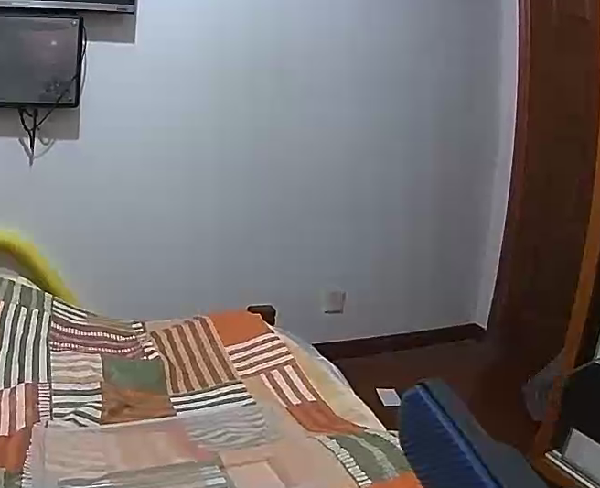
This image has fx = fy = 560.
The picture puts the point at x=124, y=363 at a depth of 88 centimetres.
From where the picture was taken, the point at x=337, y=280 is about 224 centimetres away.
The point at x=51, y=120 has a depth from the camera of 161 centimetres.
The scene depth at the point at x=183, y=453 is 60 centimetres.
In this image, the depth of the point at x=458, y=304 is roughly 260 centimetres.
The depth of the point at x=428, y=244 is 242 centimetres.
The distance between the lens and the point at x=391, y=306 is 241 centimetres.
